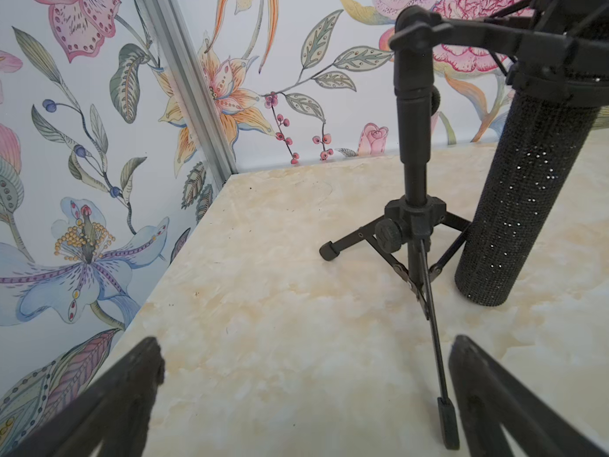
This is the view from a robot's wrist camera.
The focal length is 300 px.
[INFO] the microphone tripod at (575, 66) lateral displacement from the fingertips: right by 0.104 m
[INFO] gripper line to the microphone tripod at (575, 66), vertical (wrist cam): up by 0.075 m
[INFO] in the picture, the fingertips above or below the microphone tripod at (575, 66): below
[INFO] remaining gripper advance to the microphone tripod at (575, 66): 0.059 m
